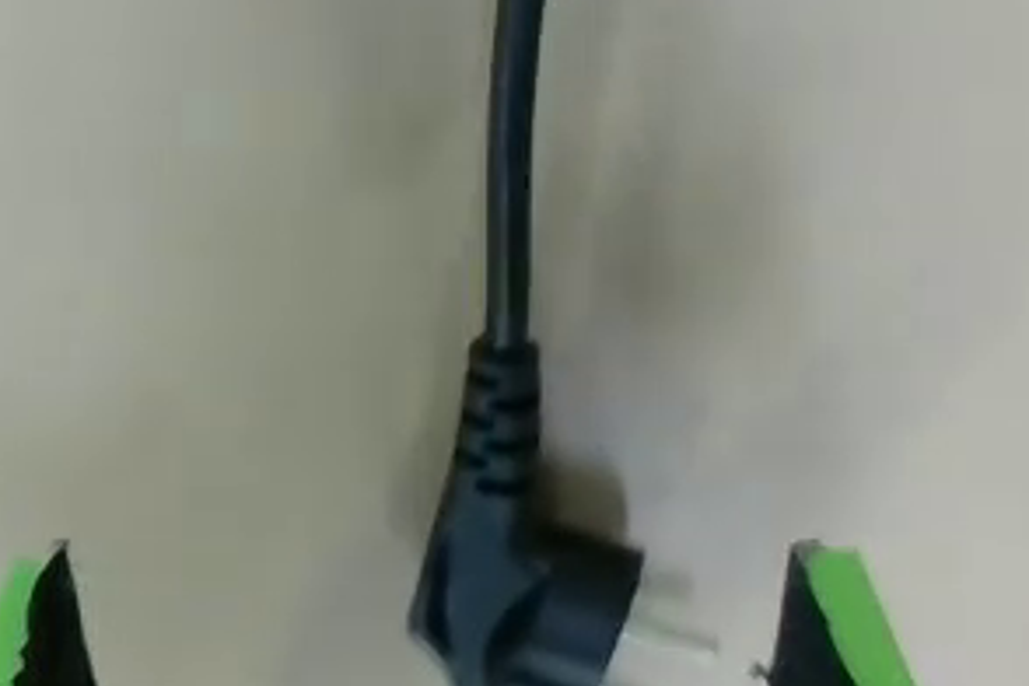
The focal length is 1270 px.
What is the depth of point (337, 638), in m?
0.222
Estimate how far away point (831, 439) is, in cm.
21.4
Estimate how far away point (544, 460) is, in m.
0.214
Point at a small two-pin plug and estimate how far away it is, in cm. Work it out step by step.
Pixel: (526, 603)
Endpoints: (417, 639), (588, 536)
Size in pixels = sqrt((588 - 417)^2 + (639 - 536)^2) = 200 px
Real size: about 3.3 cm
Distance = focal length * real size / size in pixels = 1270 * 3.3 / 200 = 21.0 cm
